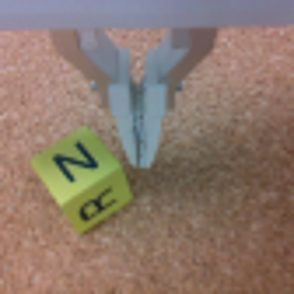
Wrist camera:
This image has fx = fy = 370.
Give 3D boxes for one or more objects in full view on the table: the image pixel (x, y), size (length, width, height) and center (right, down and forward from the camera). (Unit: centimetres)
- yellow letter cube: [78, 173], [3.5, 3.3, 3.5], [-3.2, 1.8, 19.2] cm

